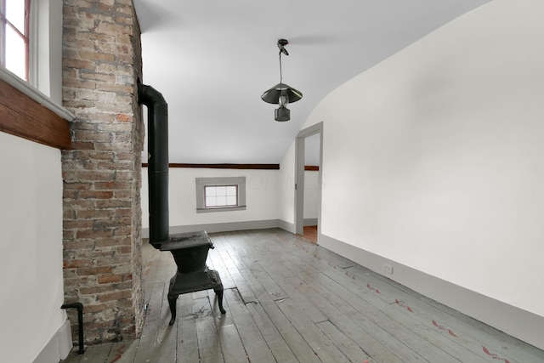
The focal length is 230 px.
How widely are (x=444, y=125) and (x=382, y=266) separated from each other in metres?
1.72

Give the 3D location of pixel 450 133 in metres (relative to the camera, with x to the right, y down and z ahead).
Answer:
(1.67, -0.44, 2.13)

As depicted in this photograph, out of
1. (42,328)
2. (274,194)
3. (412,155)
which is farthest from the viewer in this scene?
(274,194)

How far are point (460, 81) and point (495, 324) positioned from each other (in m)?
2.07

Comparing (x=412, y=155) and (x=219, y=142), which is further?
(x=219, y=142)

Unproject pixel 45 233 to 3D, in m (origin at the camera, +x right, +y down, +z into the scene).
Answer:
(-1.34, 0.31, 1.35)

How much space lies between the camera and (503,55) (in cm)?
179

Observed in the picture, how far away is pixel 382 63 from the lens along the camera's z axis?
2.82 meters

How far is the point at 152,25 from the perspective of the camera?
208 cm

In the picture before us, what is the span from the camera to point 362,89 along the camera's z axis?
3.11 meters

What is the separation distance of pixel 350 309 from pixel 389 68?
2694 millimetres

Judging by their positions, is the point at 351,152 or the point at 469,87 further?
the point at 351,152

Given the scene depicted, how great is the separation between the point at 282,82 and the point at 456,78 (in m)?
1.92

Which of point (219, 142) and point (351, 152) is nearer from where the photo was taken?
point (351, 152)

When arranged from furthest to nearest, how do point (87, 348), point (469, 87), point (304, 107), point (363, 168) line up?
point (304, 107), point (363, 168), point (469, 87), point (87, 348)

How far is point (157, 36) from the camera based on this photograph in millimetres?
2234

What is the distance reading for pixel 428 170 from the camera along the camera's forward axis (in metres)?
2.32

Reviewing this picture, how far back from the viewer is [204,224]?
4965mm

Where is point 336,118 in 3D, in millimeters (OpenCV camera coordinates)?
(1013, -993, 3607)

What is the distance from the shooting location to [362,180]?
10.2 feet

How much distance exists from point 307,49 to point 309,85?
34.0 inches

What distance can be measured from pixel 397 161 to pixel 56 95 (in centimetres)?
307

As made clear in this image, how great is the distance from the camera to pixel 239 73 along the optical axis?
9.68 feet
